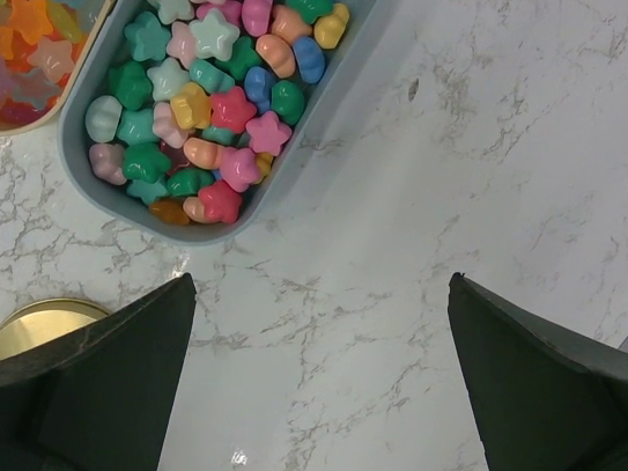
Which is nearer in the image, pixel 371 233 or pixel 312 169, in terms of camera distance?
pixel 312 169

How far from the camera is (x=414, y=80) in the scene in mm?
273

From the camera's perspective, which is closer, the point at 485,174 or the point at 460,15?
the point at 460,15

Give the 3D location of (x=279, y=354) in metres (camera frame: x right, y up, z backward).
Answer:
(-0.024, -0.082, -0.314)

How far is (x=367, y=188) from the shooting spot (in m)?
0.289

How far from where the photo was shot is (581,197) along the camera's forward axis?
0.320 metres

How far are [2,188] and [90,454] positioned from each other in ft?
0.718

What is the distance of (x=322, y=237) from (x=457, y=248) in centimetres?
9.8

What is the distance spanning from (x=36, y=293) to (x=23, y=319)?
0.016 metres

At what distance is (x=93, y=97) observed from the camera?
0.747 feet

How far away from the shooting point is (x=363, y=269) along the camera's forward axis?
0.306 m

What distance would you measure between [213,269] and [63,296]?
3.55 inches

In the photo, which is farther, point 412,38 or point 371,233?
point 371,233

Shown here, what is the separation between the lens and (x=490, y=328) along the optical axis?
0.366 feet

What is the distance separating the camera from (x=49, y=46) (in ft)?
0.716

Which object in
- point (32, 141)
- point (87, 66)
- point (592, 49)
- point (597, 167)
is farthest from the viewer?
point (597, 167)

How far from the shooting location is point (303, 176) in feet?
0.915

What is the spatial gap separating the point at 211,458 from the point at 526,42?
35.6 centimetres

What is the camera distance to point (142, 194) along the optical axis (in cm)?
24.6

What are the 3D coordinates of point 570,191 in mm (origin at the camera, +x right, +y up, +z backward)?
(184, 32, -317)

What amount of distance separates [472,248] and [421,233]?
4.2cm

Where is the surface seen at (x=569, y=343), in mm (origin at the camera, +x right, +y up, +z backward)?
(51, -22, -89)

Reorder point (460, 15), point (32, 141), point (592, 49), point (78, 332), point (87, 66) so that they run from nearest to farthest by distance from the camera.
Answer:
point (78, 332) → point (87, 66) → point (32, 141) → point (460, 15) → point (592, 49)
